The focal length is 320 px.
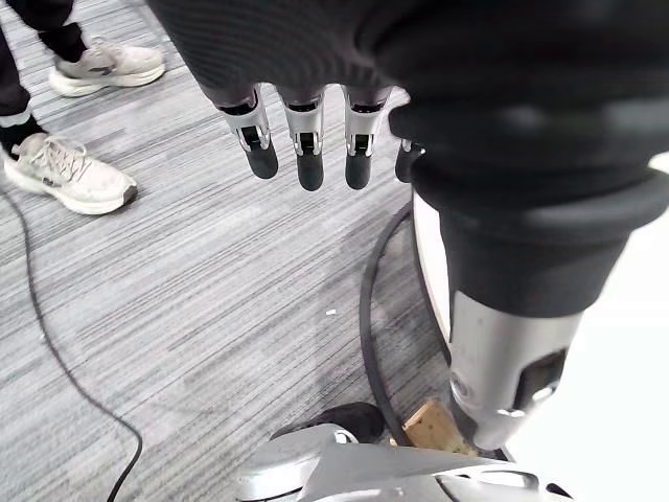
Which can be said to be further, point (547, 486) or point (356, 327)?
point (356, 327)

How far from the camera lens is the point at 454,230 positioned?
0.067m

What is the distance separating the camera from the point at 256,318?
0.597 metres

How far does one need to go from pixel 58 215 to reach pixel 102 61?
0.403 meters

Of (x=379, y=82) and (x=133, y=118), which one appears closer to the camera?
(x=379, y=82)

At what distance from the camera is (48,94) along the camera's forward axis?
787 millimetres

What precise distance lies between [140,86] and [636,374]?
3.540 ft

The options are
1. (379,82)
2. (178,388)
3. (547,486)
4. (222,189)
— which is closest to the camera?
(379,82)

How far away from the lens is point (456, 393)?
0.095 meters

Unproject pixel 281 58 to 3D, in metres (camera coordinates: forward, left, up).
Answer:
(0.074, 0.015, 0.047)

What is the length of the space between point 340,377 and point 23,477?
0.517m

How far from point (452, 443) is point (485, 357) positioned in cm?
56.2

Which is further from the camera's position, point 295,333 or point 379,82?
point 295,333

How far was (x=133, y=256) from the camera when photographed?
0.633 metres

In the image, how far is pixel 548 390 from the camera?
3.16 inches

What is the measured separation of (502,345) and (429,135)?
50mm

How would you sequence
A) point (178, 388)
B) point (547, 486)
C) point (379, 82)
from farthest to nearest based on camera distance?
point (178, 388)
point (547, 486)
point (379, 82)

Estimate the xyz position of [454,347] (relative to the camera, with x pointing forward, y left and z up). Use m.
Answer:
(0.088, -0.030, -0.024)

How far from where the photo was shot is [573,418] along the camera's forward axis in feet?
0.773

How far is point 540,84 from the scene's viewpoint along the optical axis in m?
0.046

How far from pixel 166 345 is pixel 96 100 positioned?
2.151 ft

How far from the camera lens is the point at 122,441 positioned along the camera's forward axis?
50.9 cm

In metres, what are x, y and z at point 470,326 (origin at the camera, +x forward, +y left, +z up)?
(0.078, -0.031, -0.016)
